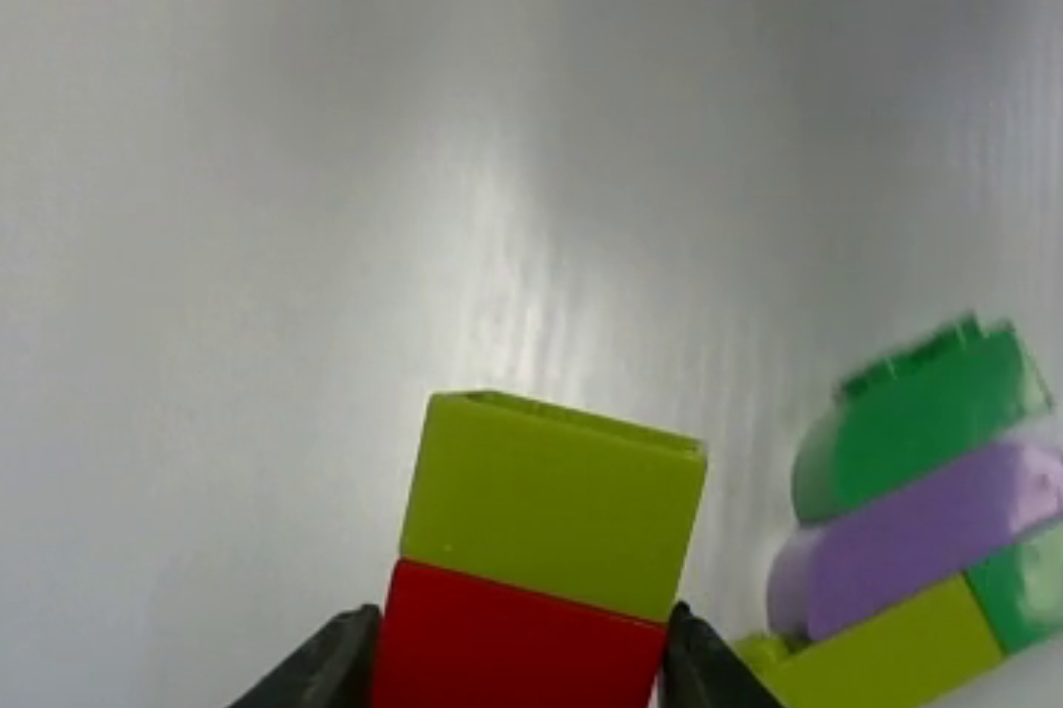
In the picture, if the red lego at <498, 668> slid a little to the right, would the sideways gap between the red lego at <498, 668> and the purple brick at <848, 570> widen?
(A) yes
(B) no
B
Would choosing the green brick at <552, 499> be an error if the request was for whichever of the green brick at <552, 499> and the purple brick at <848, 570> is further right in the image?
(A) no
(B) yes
B
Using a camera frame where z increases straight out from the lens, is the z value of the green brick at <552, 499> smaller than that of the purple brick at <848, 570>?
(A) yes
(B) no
A
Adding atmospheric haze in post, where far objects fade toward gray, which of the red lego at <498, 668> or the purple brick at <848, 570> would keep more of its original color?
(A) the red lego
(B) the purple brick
A
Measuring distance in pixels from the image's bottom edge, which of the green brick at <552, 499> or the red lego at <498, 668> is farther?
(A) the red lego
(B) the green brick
B
